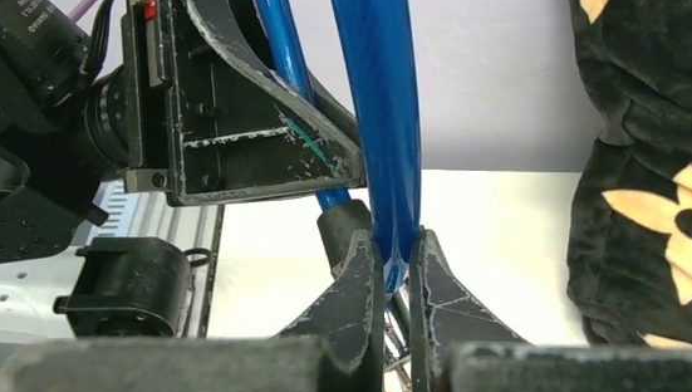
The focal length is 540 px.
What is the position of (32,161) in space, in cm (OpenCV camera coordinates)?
(-16.2, -1.8, 30.1)

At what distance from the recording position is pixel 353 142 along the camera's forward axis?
197 millimetres

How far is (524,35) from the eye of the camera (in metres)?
0.639

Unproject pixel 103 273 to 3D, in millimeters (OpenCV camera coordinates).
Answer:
(-170, 54, 408)

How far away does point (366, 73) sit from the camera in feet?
0.309

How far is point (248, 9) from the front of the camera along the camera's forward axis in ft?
0.799

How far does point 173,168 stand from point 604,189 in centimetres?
46.2

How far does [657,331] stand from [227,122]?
481 millimetres

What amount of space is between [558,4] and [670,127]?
0.208 metres

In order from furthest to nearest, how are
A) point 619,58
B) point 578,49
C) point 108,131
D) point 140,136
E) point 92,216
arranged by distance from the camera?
point 578,49
point 619,58
point 92,216
point 108,131
point 140,136

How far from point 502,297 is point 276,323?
24.6cm

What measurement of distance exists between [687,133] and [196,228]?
522mm

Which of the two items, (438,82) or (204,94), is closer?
(204,94)

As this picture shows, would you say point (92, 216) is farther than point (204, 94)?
Yes

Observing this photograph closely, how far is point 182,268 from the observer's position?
17.35 inches

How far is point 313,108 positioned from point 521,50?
0.525 metres

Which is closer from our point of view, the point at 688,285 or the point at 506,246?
the point at 688,285

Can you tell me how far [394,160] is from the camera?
106 mm

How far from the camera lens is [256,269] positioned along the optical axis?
23.54 inches

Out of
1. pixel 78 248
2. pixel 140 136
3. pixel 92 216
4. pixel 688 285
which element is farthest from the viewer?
pixel 688 285

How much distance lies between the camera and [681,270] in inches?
19.24

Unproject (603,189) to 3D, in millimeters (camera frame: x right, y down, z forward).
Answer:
(270, -7, 542)

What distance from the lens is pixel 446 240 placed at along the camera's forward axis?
644 millimetres
